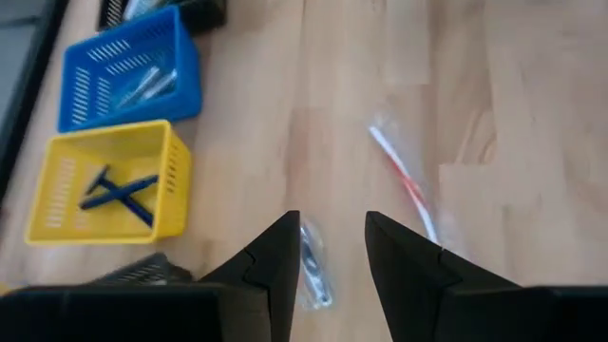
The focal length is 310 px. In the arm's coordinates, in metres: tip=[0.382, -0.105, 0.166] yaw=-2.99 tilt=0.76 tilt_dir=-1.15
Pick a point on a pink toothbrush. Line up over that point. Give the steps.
Pink toothbrush: pixel (407, 182)
Where the gripper would land: (367, 266)
Gap right in the picture ≈ 0.040 m
Gap up in the picture ≈ 0.070 m
Picture right, in the arm's axes = (cos(yaw), sin(yaw)) = (cos(-2.99), sin(-2.99)) = (-0.989, -0.151)
Picture up, in the arm's axes = (-sin(yaw), cos(yaw)) = (0.151, -0.989)
Move = gap right · picture right + gap up · picture up = 0.040 · (-0.989, -0.151) + 0.070 · (0.151, -0.989) = (-0.029, -0.075) m
New position = tip + move = (0.382, -0.105) + (-0.029, -0.075) = (0.353, -0.180) m
Length of the move = √((-0.029)² + (-0.075)²) = 0.080 m
Lined up to begin with (within 0.02 m)? 0.080 ≥ 0.02, so no
